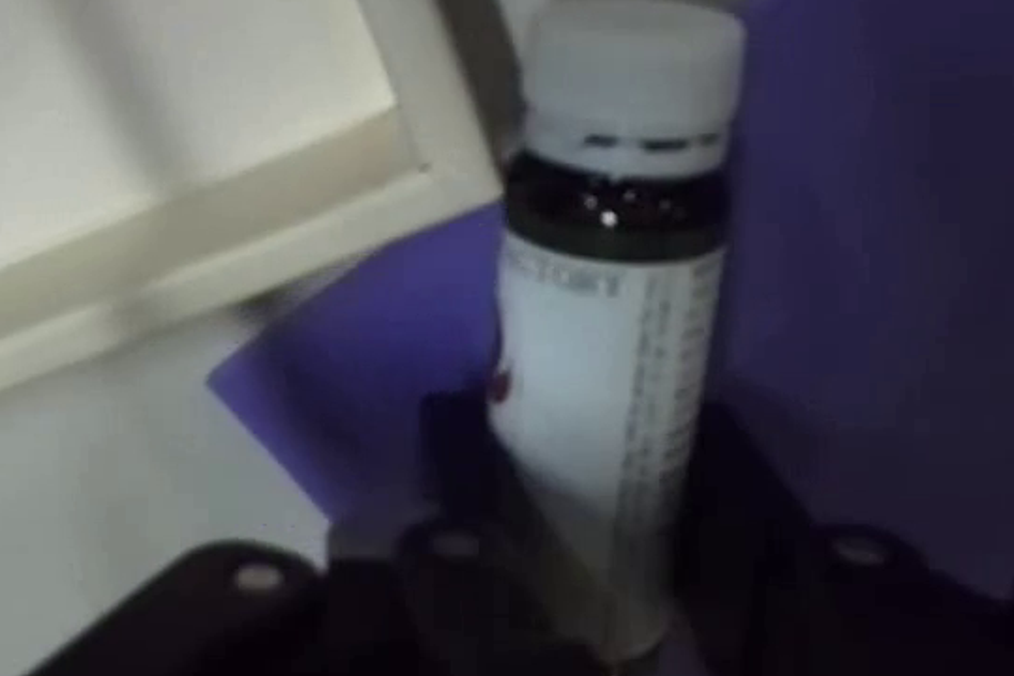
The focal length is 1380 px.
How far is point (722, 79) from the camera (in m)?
0.137
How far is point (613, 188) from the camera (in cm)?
13.9
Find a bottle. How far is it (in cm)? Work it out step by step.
Pixel: (633, 68)
Edges: (500, 321), (709, 340)
Span in pixels = √((709 - 500)² + (340 - 321)²) = 210 px
Real span ≈ 2.2 cm
Distance = focal length · real span / span in pixels = 1380 · 2.2 / 210 = 14.5 cm
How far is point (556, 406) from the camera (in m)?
0.149
